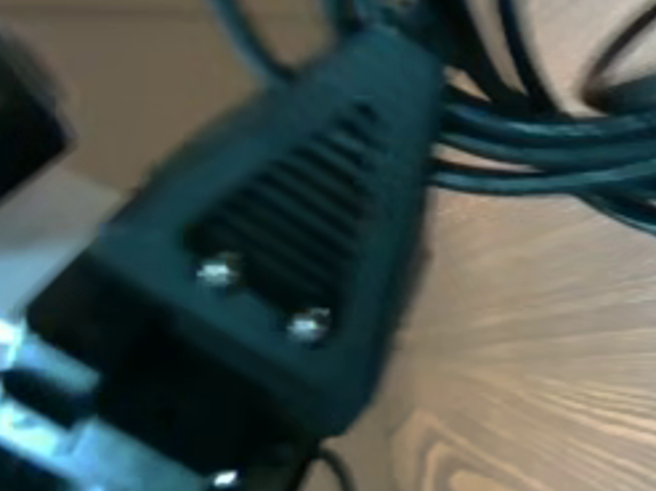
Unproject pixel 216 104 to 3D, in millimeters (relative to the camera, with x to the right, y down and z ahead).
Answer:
(-113, -152, 986)

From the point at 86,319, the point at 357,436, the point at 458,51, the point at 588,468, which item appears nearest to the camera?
the point at 458,51

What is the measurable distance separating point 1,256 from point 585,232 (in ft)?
1.155

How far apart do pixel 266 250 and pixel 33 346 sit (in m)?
0.045

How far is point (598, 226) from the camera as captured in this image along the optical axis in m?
0.469

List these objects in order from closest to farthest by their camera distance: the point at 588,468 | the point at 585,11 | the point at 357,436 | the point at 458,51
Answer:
the point at 458,51, the point at 585,11, the point at 588,468, the point at 357,436

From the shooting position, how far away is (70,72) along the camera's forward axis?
0.969 m

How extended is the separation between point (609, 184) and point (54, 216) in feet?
0.423

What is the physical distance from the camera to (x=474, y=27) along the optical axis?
0.522ft

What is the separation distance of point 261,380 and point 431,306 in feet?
1.980

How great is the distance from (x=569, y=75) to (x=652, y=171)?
34.7cm

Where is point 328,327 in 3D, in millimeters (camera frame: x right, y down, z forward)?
(1, 17, 180)

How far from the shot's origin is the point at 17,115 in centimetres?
21.0

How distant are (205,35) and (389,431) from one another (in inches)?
18.79

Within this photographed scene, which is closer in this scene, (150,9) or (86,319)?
(86,319)

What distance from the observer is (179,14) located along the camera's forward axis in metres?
0.979

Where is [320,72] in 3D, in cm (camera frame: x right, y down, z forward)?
(-0.1, -3.1, 16.0)

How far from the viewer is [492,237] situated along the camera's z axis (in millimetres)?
623

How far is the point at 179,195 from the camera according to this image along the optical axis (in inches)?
6.88

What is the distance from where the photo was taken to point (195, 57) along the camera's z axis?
98.3cm

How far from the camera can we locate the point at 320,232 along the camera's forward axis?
6.83 inches

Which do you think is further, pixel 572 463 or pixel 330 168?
pixel 572 463

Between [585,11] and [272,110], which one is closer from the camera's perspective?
[272,110]
